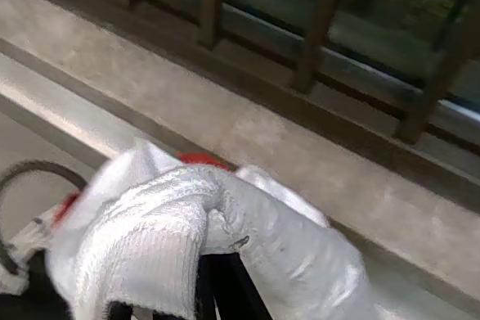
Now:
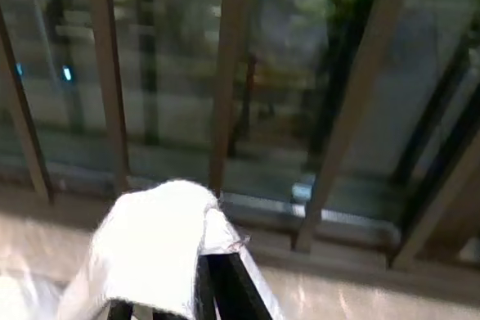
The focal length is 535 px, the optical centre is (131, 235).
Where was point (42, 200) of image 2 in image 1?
[121, 3]
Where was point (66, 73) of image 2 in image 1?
out of view
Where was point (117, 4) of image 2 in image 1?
out of view
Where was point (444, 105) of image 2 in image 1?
out of view
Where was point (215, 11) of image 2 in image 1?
out of view
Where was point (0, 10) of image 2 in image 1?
out of view
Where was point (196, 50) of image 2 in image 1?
out of view
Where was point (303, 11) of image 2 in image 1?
out of view
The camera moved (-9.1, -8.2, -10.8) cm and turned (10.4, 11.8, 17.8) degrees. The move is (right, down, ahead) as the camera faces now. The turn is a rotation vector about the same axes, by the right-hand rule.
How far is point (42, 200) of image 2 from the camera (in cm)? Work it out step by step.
In image 1: (121, 3)
Lens distortion: small
With the camera's turn undone = (121, 3) rotated by (-10.4, -11.8, -17.8) degrees = (-41, 134)
Parallax in x = -41 - 42 = -83 px
Pixels from centre = -41 - 131 = -172 px
Depth = (focal length * move right - pixels from centre * move ahead) / parallax = (535 * (-9.1) - (-172) * (-10.8)) / (-83) = (-4868.5 - 1857.6) / (-83) = -6726.1 / (-83) = 81.0 cm
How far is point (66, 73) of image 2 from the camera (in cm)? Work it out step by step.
In image 1: out of view, so can't triangulate
Depth: about 60.2 cm
